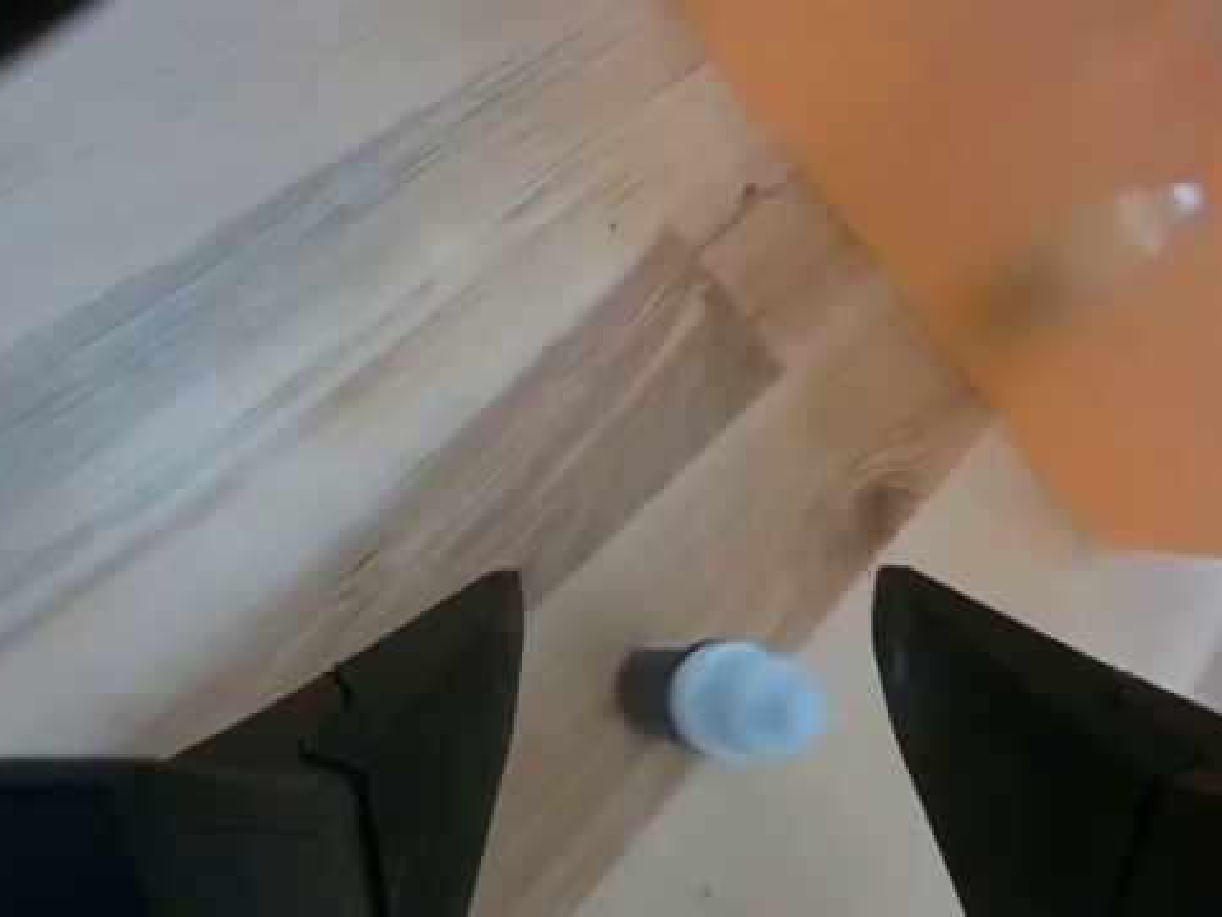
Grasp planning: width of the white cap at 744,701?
24 mm

